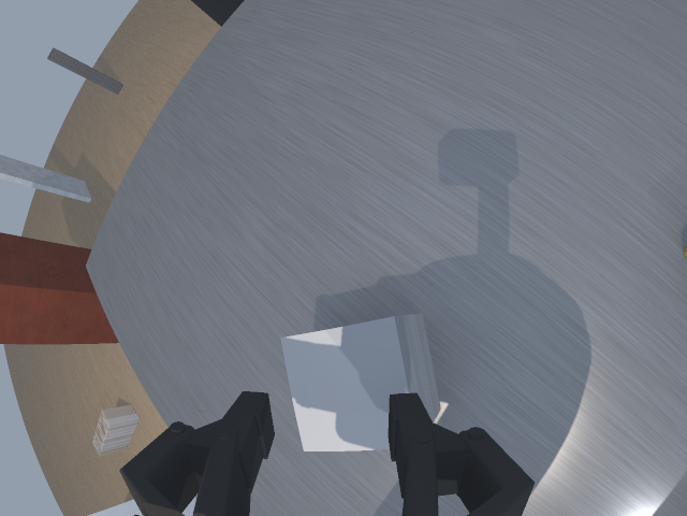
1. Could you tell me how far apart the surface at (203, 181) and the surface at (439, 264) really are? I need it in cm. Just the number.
19.0
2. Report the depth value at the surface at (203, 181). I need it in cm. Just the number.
25.4
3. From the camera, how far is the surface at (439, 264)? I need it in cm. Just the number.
17.2
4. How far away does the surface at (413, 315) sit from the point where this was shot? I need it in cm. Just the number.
15.5
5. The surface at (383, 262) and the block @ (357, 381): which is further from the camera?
surface at (383, 262)
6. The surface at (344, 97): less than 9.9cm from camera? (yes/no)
No
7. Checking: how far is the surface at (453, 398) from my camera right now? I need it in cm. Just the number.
16.0
